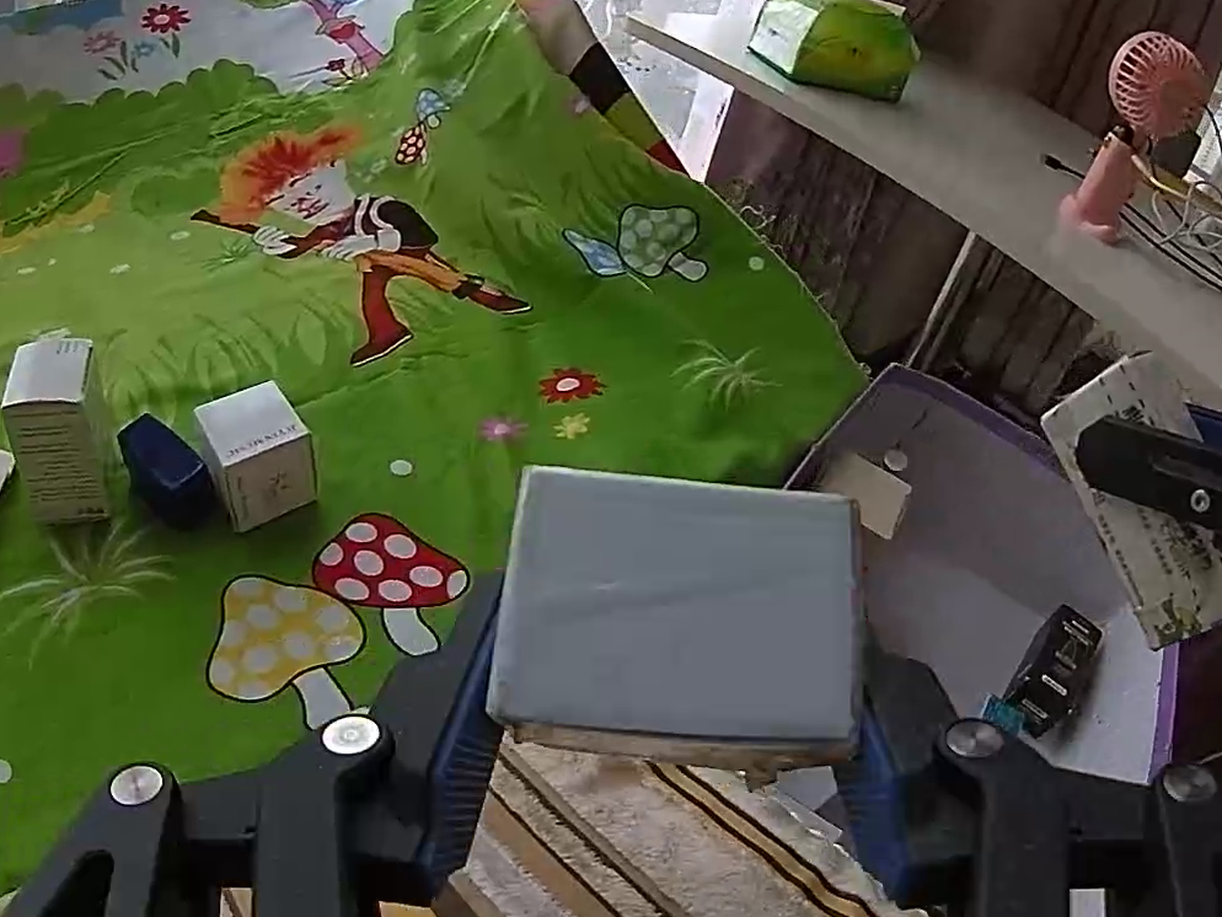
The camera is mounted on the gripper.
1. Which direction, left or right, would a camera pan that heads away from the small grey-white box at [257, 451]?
right
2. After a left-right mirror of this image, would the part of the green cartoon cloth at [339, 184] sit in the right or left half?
right
